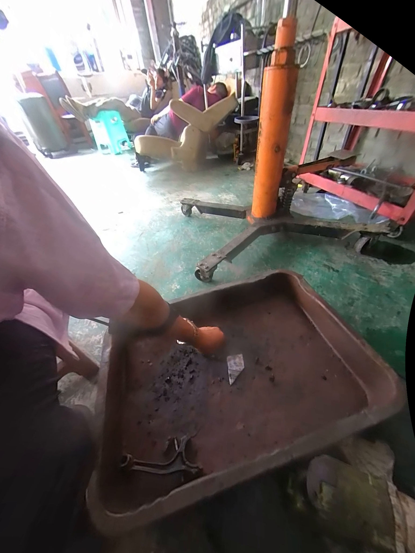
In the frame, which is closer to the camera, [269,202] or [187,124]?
[269,202]

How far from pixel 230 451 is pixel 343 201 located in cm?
115.6

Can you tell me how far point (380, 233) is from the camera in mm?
767

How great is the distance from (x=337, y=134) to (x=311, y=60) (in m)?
0.457

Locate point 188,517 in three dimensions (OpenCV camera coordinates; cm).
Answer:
(-3.5, 44.9, 37.2)

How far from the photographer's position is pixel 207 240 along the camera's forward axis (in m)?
1.029

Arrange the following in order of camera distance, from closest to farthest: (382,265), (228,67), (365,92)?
(382,265) < (365,92) < (228,67)

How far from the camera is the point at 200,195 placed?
4.685ft

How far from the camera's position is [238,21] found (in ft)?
3.830

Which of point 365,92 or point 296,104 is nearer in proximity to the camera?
point 365,92

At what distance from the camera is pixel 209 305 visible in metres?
0.692

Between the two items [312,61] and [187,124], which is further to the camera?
[187,124]

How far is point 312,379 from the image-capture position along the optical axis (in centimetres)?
51.4

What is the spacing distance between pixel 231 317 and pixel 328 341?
289 millimetres

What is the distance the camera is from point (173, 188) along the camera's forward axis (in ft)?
5.127

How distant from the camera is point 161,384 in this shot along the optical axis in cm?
55.3

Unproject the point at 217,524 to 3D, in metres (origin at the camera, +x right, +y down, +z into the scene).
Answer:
(0.018, 0.448, 0.360)

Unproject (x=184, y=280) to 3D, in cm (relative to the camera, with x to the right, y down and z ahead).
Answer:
(-9.6, 1.7, 82.6)

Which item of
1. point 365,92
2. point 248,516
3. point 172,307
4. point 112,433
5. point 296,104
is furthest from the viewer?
point 296,104

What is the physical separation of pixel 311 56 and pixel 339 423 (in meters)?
1.770

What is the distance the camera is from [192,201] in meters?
1.146

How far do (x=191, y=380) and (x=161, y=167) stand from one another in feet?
6.398

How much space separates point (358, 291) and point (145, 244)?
0.976 metres
